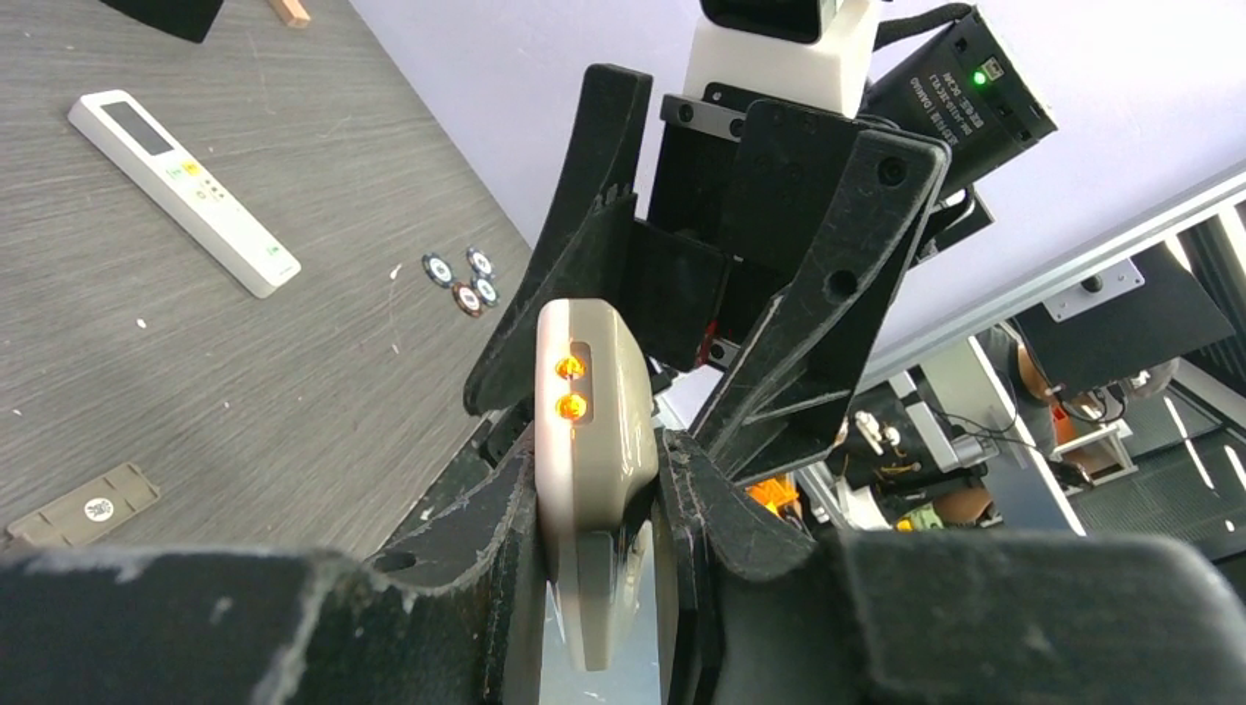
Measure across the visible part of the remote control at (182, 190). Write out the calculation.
Real size ~ 3.9 cm
Edge pixels: (164, 211), (204, 168)
Size in the image = sqrt((204 - 164)**2 + (211 - 168)**2) = 59 px
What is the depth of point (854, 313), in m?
0.19
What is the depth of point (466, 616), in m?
0.06
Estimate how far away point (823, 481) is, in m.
1.41
